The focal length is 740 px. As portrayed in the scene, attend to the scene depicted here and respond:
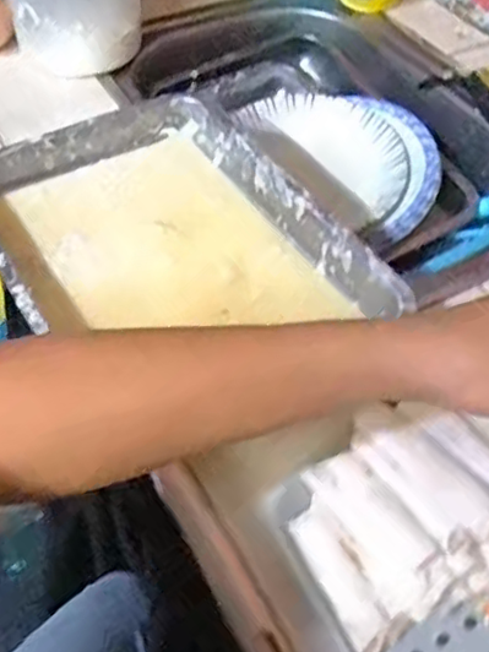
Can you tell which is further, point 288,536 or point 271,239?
point 271,239

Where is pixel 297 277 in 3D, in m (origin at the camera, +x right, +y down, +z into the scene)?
(0.043, -0.041, 0.615)

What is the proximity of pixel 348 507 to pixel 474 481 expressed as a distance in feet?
0.255

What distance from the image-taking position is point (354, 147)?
0.821 metres

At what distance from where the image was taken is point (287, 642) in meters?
0.450

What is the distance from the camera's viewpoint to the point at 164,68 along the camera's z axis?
2.903ft

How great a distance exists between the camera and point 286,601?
0.460 metres

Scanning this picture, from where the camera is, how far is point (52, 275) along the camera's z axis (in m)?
0.618

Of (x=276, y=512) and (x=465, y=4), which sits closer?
(x=276, y=512)

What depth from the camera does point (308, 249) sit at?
635mm

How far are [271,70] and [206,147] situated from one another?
27.0cm

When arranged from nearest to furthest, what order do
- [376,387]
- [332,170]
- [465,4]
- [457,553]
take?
[376,387] < [457,553] < [332,170] < [465,4]

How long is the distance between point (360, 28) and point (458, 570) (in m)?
0.724

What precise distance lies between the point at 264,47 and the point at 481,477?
68.7cm

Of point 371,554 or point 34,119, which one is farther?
point 34,119

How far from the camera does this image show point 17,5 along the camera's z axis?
2.593 feet

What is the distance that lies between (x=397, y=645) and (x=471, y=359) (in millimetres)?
189

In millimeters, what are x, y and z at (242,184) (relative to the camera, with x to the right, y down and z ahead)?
(-3, -135, 697)

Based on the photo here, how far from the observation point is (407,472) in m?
0.464

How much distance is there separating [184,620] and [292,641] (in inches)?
9.14

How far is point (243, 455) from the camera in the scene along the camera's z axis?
50.1 cm

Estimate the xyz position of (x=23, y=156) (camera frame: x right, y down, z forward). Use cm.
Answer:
(-20.8, -16.0, 67.6)

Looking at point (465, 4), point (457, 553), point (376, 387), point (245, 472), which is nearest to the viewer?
point (376, 387)
